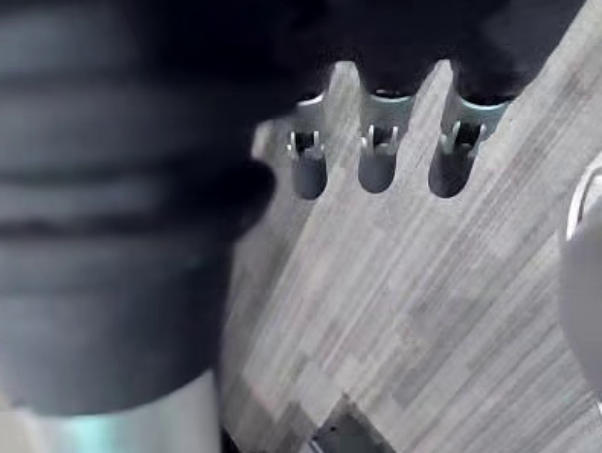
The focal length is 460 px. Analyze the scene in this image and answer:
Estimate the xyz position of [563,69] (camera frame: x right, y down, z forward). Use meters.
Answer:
(0.314, -0.185, 0.575)

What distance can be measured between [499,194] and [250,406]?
2.372ft

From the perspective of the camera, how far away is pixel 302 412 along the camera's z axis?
925 mm

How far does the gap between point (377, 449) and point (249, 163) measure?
2.660 feet

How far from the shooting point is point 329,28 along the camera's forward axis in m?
0.07

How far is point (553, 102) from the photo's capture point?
582 mm

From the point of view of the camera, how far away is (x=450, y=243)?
684 mm

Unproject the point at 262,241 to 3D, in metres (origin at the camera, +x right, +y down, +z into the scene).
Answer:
(-0.078, 0.034, 0.966)

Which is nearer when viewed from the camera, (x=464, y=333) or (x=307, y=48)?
(x=307, y=48)

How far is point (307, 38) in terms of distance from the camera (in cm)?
6.6

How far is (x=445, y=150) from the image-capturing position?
17.0cm

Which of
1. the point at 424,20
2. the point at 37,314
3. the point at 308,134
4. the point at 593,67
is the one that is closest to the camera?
the point at 37,314

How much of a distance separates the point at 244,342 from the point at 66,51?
103.3 cm

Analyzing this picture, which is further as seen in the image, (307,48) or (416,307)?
(416,307)

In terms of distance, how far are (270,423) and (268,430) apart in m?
0.02

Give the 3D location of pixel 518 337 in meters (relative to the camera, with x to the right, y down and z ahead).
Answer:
(0.303, 0.155, 0.622)

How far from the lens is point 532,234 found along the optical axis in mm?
606

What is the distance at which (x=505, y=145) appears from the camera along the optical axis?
2.051 ft

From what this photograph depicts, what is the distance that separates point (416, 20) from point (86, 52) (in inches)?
2.10

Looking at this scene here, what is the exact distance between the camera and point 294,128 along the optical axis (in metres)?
0.16

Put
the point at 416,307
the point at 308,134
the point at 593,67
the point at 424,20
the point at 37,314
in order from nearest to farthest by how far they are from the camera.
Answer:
the point at 37,314
the point at 424,20
the point at 308,134
the point at 593,67
the point at 416,307

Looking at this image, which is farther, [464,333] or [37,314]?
[464,333]
